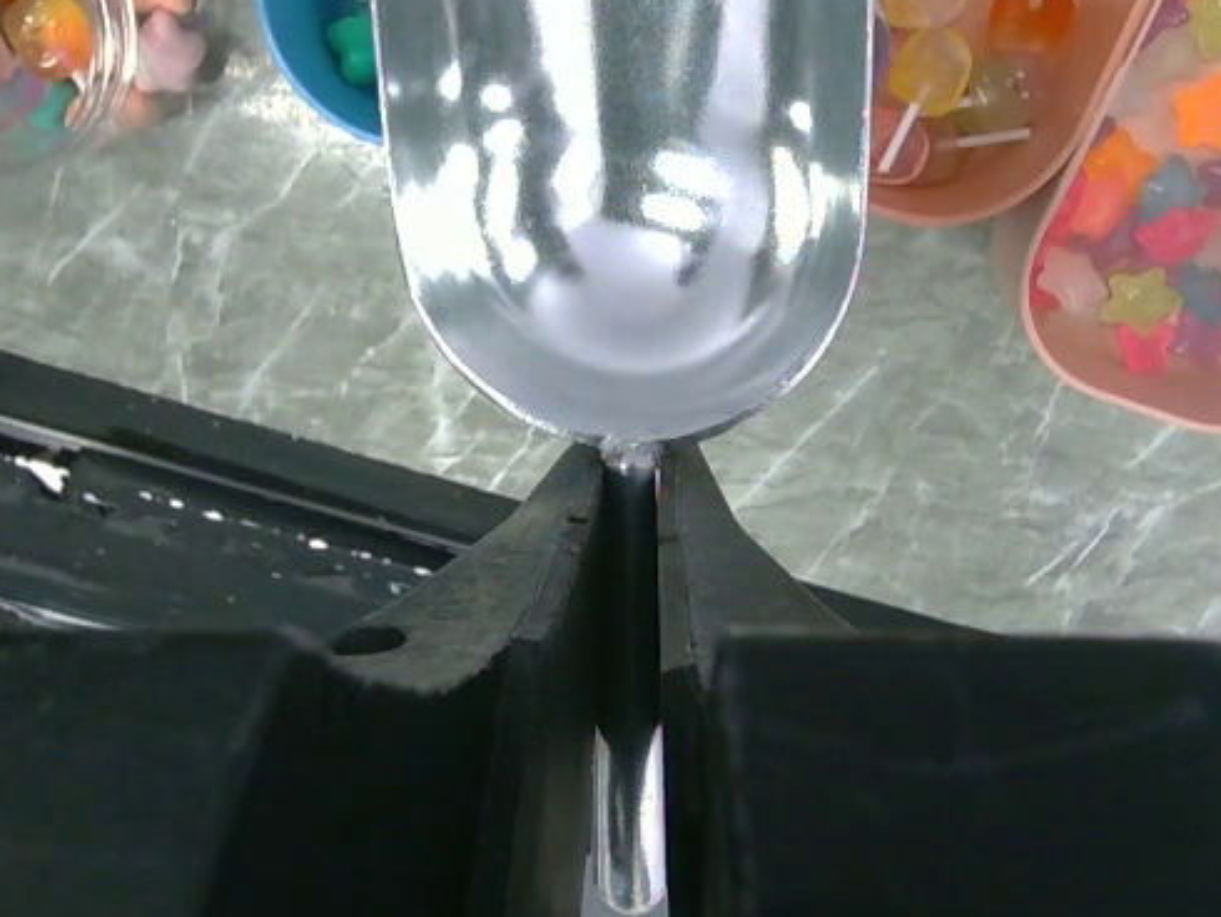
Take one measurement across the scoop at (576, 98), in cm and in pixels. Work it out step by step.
Actual size ≈ 6.0 cm
Endpoints: (382, 98), (865, 98)
Apparent size = 865 − 382 = 483 px
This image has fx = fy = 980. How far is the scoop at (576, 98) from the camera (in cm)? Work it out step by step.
Depth = focal length × actual size ÷ apparent size = 980 × 6.0 ÷ 483 = 12.2 cm
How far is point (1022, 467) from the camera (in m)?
0.33
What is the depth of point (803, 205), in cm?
12.3
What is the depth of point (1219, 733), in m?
0.03
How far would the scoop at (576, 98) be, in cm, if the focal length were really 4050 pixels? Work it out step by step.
Depth = focal length × actual size ÷ apparent size = 4050 × 6.0 ÷ 483 = 50.3 cm
